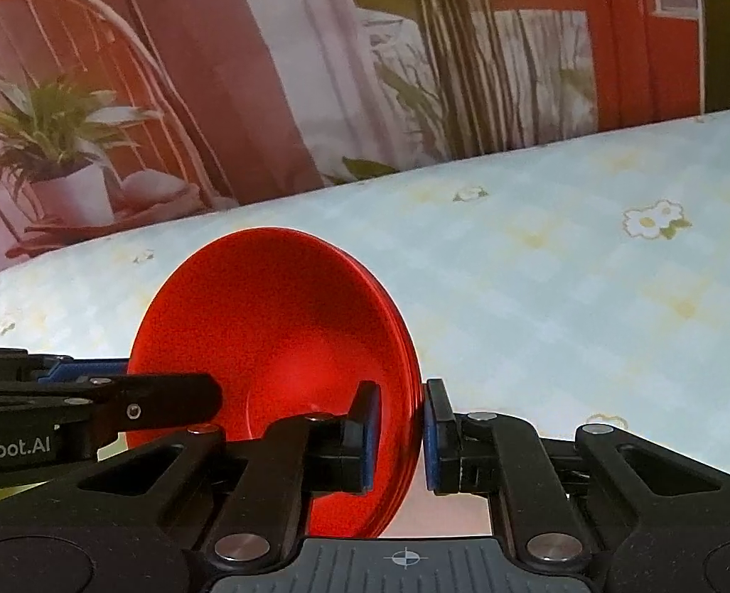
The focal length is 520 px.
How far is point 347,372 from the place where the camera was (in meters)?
0.184

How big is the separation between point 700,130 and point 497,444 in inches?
16.41

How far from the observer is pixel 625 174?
0.357 metres

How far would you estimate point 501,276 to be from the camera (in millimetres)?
327

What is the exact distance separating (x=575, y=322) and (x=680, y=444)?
0.313ft

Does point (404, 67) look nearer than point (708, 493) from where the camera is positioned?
No

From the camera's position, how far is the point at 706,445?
20.5 centimetres

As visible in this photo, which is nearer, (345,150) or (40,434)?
(40,434)

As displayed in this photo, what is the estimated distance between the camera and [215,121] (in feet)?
1.726

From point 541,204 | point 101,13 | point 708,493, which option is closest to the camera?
point 708,493

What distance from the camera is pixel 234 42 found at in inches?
17.88

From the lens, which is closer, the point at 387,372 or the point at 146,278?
the point at 387,372

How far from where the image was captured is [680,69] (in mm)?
383

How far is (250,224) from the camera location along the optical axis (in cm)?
47.3

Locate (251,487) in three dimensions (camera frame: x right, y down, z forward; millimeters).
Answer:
(-17, 28, 73)

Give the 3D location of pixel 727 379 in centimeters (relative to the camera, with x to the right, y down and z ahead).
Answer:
(18.2, 4.5, 22.1)

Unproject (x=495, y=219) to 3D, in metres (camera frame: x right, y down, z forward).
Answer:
(0.092, -0.054, 0.368)

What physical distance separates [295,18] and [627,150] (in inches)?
12.25

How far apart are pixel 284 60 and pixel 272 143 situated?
9.9 centimetres

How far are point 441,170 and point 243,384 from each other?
30.6 centimetres

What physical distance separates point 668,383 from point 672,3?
1.081 feet

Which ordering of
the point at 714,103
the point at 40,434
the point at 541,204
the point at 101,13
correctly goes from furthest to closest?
1. the point at 101,13
2. the point at 714,103
3. the point at 541,204
4. the point at 40,434

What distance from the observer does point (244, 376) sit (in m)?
0.197
